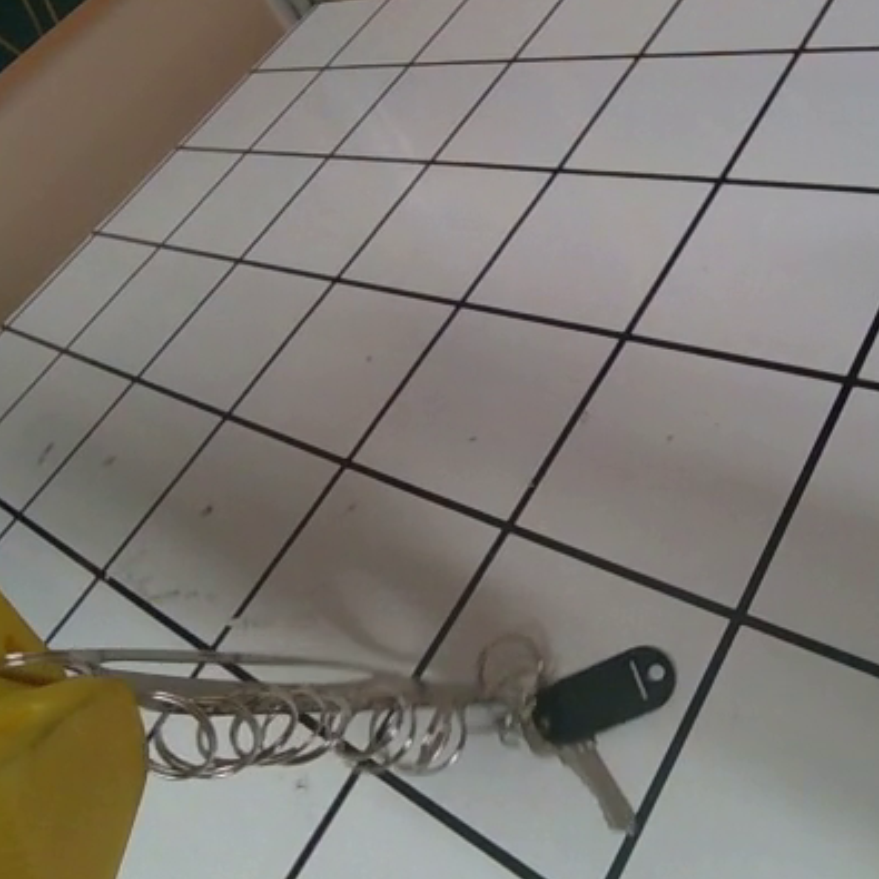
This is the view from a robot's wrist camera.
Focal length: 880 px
Q: If a spotlight crossed the photo starting at the left edge, would it light the silver key blade after or before lighting the centre?
[A] before
[B] after
A: B
Q: If the robot turned its wrist camera as little as possible so that the silver key blade ended up dead centre, would it turn right or left?
[A] right
[B] left
A: A
